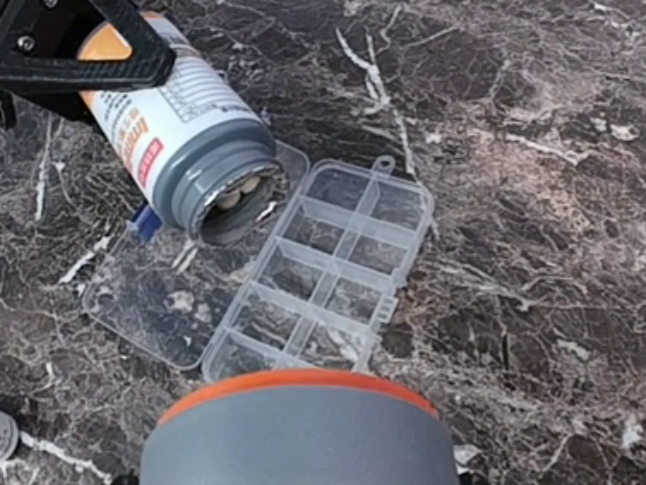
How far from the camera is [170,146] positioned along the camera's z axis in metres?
0.194

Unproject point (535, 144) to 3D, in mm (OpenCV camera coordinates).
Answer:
(116, -52, 302)

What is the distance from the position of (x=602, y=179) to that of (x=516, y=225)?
0.056m

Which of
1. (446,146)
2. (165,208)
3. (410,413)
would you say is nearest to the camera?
(410,413)

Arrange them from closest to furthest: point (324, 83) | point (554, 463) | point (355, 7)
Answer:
point (554, 463) < point (324, 83) < point (355, 7)

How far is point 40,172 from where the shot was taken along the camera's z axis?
1.180ft

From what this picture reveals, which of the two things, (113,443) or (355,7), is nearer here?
(113,443)

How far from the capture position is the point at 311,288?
0.931ft

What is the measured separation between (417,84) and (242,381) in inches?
11.44

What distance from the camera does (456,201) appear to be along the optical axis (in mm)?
295

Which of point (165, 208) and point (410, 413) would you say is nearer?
point (410, 413)

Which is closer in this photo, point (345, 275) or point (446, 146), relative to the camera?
point (345, 275)

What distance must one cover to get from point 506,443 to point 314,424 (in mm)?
189

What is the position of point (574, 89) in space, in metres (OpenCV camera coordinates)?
(0.149, -0.088, 0.316)

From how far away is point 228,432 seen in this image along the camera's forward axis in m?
0.073

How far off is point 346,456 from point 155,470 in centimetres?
2.7

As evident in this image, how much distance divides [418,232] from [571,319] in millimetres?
84

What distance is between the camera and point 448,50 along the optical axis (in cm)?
34.8

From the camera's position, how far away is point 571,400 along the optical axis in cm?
23.6

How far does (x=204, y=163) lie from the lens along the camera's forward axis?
0.638ft

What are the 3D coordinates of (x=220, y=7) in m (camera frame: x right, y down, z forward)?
(-0.076, -0.175, 0.411)

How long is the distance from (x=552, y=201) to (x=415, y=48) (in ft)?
0.444

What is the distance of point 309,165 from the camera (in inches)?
12.48
